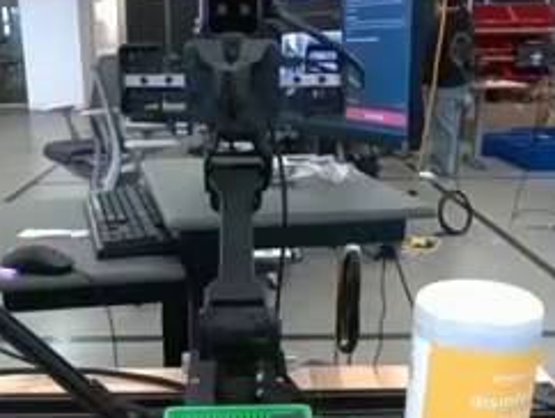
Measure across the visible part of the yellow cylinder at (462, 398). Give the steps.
Actual span ≈ 10.2 cm
Opposite edges: (407, 393), (531, 406)
Span in pixels = √((531 − 407)² + (406 − 393)²) = 125 px
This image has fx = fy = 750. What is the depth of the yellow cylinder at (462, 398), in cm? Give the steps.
Depth = focal length × actual span ÷ span in pixels = 750 × 10.2 ÷ 125 = 61.2 cm
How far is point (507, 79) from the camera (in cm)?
521.7
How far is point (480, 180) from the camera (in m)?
5.870
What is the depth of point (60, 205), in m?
3.921
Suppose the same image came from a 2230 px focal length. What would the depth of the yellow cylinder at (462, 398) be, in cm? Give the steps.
Depth = focal length × actual span ÷ span in pixels = 2230 × 10.2 ÷ 125 = 182.0 cm
